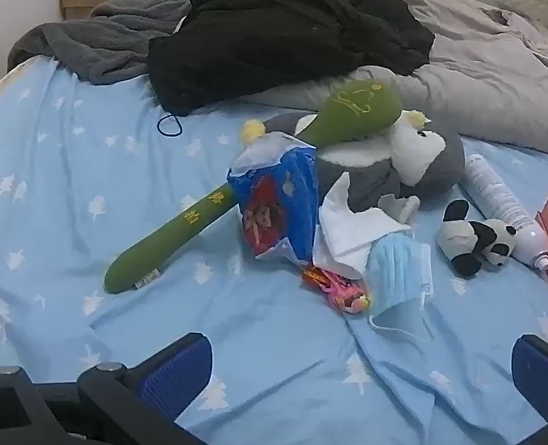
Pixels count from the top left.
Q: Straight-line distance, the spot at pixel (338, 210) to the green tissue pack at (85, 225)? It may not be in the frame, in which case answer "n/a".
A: n/a
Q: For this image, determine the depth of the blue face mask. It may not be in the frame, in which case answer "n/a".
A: About 46.7 centimeters.
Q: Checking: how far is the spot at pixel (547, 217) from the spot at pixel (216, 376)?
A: About 52.5 centimeters.
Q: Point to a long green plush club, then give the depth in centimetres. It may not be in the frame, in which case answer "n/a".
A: (213, 207), 53.0 centimeters
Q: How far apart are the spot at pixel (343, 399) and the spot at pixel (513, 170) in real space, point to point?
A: About 58.6 centimeters.
